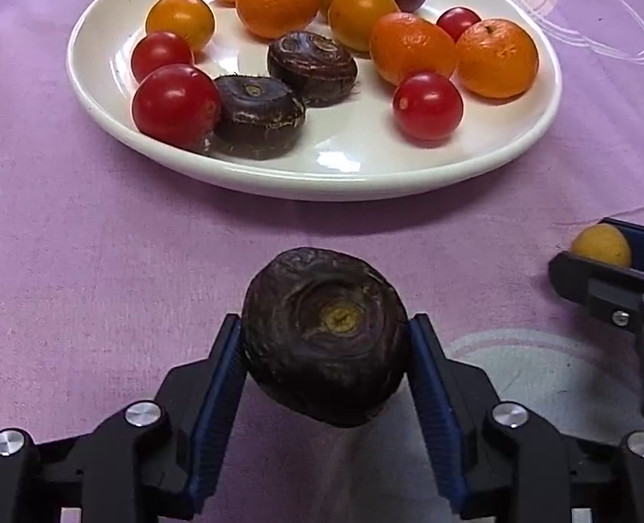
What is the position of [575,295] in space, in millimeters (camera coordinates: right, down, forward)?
(91, 14, 150)

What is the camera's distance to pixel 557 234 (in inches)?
7.19

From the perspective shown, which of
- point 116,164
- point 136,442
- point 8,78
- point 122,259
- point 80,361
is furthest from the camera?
point 8,78

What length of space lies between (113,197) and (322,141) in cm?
9.1

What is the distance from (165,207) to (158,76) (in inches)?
2.06

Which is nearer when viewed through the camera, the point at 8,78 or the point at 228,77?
the point at 228,77

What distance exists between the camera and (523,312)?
0.529 feet

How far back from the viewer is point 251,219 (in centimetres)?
17.4

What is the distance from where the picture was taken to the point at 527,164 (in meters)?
0.205

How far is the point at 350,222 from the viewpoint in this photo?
0.177 meters

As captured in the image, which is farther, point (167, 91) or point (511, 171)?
point (511, 171)

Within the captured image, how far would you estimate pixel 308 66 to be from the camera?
0.611ft

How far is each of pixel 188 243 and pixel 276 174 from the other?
48 mm

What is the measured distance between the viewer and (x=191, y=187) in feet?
0.591

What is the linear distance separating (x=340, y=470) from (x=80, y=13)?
0.306 meters

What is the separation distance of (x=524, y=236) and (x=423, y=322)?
0.092 metres

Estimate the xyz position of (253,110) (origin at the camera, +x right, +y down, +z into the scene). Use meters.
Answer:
(-0.026, -0.056, 0.166)

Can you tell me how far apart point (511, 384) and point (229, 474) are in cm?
9.6

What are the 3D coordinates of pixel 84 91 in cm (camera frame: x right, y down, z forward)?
(-9.5, -6.6, 15.8)

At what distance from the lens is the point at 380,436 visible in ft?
0.444

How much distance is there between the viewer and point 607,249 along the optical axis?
145 mm

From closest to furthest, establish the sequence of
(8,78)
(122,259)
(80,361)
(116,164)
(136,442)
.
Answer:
(136,442), (80,361), (122,259), (116,164), (8,78)

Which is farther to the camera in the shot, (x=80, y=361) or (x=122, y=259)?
(x=122, y=259)
